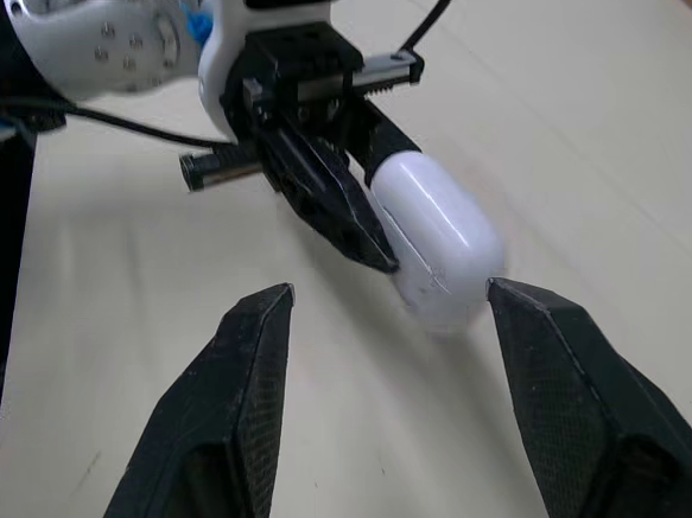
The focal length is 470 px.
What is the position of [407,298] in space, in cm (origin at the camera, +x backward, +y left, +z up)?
(-14.2, -1.9, -1.2)

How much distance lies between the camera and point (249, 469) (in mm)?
65

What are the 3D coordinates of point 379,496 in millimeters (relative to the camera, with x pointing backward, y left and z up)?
(-202, -14, -104)

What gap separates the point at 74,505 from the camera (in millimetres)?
206

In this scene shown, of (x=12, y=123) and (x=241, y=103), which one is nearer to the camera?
(x=241, y=103)

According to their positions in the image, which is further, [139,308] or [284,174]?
[139,308]

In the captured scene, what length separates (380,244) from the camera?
0.458 ft

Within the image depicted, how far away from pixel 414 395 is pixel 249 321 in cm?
16.9

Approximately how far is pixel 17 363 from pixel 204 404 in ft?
0.807

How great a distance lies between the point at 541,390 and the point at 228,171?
0.146 m

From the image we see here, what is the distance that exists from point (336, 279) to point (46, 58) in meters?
0.177

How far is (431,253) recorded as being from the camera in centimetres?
13.2

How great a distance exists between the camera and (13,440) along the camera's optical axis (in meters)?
0.225

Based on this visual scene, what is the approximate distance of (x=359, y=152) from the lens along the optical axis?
0.610ft

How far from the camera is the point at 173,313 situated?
265 mm

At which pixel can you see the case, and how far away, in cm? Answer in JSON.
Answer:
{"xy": [436, 243], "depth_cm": 13.1}

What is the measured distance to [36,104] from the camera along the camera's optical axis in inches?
8.40

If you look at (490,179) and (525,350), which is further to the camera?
(490,179)
